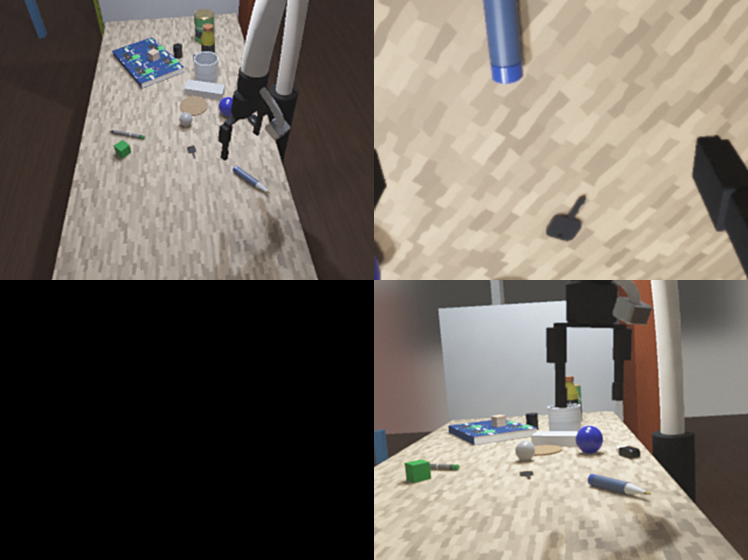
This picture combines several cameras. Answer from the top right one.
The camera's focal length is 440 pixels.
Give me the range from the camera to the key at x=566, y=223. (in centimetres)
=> approx. 32 cm
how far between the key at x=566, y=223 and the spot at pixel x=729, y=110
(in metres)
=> approx. 0.14 m
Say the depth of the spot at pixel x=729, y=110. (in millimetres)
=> approx. 278 mm
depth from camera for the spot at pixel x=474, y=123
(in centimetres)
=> approx. 28 cm
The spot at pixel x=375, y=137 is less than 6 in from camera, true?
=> no
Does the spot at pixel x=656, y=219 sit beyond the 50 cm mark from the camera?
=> no
